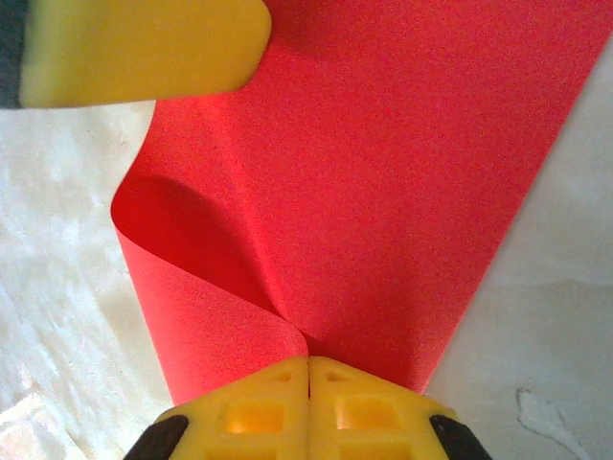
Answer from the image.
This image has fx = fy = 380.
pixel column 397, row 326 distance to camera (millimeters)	81
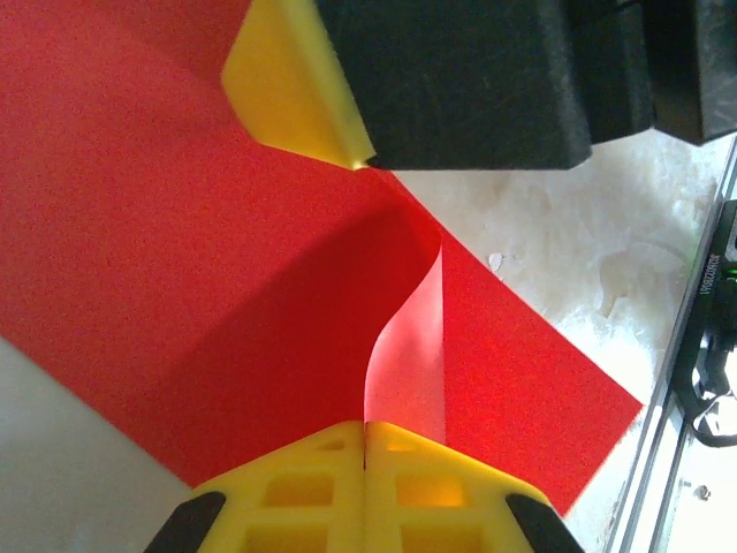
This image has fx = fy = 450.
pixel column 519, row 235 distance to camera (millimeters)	186
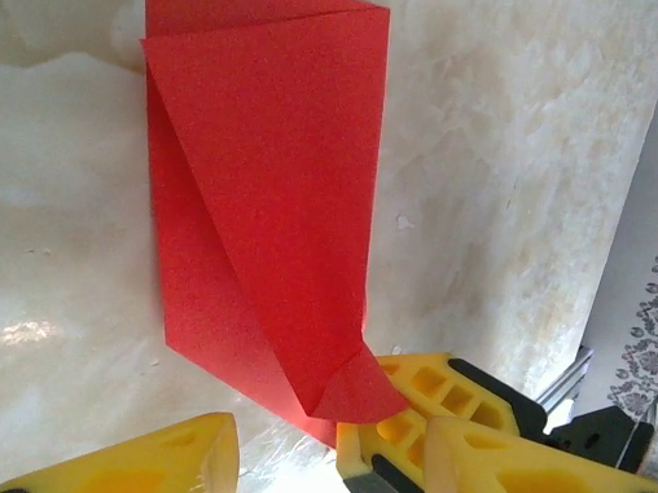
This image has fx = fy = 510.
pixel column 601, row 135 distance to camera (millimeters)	417
